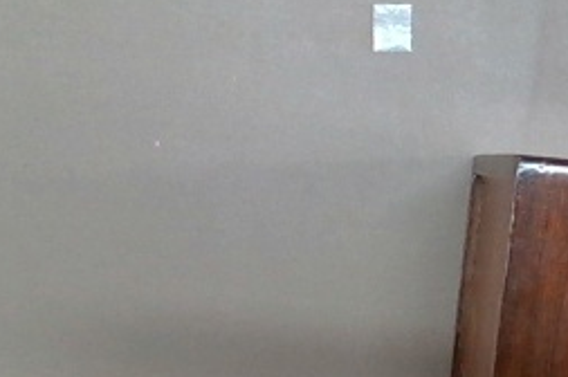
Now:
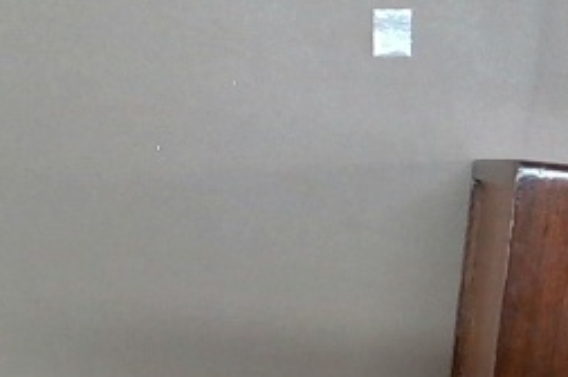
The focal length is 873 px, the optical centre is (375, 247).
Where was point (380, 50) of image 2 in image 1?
[381, 45]
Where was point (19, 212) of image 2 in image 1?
[18, 208]
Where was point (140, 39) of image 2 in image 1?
[139, 34]
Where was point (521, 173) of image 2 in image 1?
[522, 168]
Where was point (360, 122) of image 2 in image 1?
[360, 117]
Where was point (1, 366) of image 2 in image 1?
[0, 363]
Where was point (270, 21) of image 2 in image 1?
[270, 16]
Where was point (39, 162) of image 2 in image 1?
[38, 158]
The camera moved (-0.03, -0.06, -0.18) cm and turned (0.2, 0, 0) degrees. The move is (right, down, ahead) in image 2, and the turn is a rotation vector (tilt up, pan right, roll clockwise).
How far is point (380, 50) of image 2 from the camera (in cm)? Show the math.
Same point in image 1: (381, 45)
Lens distortion: small
With the camera's turn undone = (381, 45) rotated by (-0.2, 0, 0) degrees = (381, 48)
Parallax in y = 48 - 50 = -2 px, too small to triangulate
Depth ~ 55.2 cm
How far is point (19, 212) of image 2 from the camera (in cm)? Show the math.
Same point in image 1: (18, 208)
Lens distortion: small
With the camera's turn undone = (18, 208) rotated by (-0.2, 0, 0) degrees = (18, 211)
Parallax in x = 18 - 19 = -1 px, too small to triangulate
Depth ~ 56.6 cm
